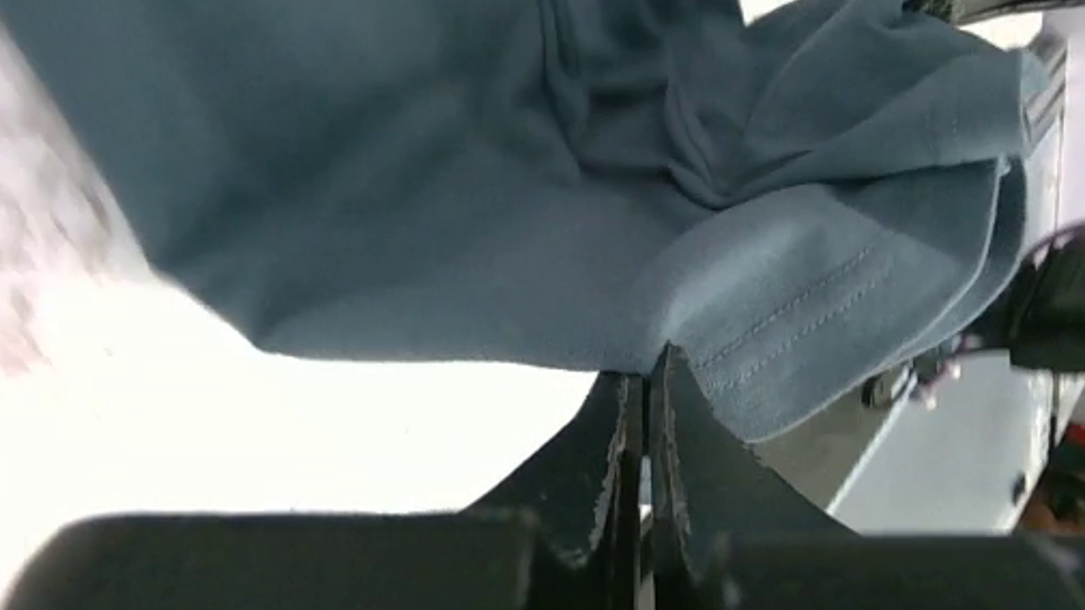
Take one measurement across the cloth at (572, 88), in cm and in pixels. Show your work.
Actual span ≈ 21.5 cm
Opposite edges: (48, 88), (1040, 88)
Span in the image = 1040 - 48 = 992 px
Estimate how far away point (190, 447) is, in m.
0.21
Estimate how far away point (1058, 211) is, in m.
0.85
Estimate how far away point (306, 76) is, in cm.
21.5
